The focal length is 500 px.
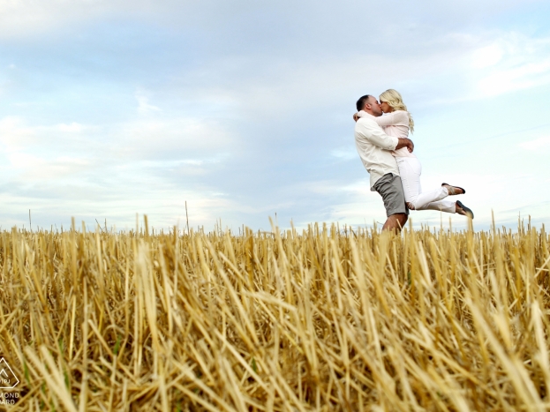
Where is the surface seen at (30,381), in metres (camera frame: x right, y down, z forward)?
(-0.77, 0.55, 1.61)

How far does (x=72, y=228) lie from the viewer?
207 cm

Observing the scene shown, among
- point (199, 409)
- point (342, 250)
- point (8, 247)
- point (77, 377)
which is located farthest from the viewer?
point (8, 247)

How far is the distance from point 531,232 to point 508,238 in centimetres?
56

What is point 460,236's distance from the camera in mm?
3732

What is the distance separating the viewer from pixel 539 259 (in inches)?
115

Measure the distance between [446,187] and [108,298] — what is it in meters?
4.17

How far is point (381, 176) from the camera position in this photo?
5.49m

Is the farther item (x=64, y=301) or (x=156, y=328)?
(x=64, y=301)

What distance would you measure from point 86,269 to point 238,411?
935 millimetres

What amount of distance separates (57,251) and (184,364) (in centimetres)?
243

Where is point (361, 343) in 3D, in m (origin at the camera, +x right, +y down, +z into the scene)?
(0.26, 0.41, 1.50)

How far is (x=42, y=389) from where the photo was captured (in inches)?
63.6

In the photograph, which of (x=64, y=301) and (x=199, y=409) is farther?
(x=64, y=301)

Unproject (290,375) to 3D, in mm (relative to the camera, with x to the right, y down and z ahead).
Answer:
(44, 498, 1478)

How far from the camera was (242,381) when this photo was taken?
4.80 ft

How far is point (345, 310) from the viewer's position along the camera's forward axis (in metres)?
1.88

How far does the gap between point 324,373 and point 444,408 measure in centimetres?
44

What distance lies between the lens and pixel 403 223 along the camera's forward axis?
551 cm

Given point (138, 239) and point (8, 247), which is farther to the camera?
point (8, 247)

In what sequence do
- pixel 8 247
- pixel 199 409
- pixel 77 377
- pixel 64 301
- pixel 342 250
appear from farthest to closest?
pixel 8 247, pixel 342 250, pixel 64 301, pixel 77 377, pixel 199 409

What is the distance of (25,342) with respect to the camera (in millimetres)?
2028

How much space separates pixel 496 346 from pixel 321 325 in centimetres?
90
